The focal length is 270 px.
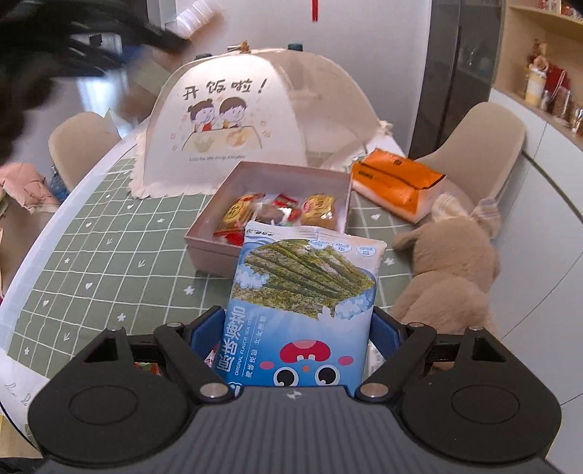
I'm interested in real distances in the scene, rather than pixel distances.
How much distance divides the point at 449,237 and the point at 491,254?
0.208ft

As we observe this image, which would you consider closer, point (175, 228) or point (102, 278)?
point (102, 278)

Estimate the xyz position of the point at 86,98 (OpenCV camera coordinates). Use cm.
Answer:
(-203.7, -144.7, 178.4)

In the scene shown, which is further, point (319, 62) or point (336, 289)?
point (319, 62)

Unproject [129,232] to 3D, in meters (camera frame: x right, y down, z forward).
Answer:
(-0.303, -0.026, 0.437)

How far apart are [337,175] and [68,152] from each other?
1.12m

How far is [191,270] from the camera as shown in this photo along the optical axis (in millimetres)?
378

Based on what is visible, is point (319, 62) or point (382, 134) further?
point (382, 134)

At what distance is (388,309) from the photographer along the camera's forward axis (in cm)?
33.0

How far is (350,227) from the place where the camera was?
43.6 centimetres

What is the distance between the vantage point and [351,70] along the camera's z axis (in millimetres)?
1650

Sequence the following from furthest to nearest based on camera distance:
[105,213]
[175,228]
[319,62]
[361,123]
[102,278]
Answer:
[361,123], [319,62], [105,213], [175,228], [102,278]

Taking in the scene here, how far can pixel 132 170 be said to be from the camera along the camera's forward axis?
0.59 metres

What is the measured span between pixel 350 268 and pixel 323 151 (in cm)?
47.5

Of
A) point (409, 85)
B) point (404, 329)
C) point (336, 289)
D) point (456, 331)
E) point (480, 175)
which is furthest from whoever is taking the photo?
point (409, 85)

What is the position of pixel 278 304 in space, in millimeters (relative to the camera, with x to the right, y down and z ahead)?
(-7, 25, 115)

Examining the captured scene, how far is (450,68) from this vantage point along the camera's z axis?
1.20m

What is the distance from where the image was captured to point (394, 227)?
0.43 m

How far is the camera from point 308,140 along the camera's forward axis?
0.50 metres

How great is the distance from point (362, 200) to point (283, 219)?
0.16m

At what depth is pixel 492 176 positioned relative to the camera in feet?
2.86

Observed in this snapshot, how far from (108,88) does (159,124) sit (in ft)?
9.02

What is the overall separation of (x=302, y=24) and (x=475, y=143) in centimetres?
138.3
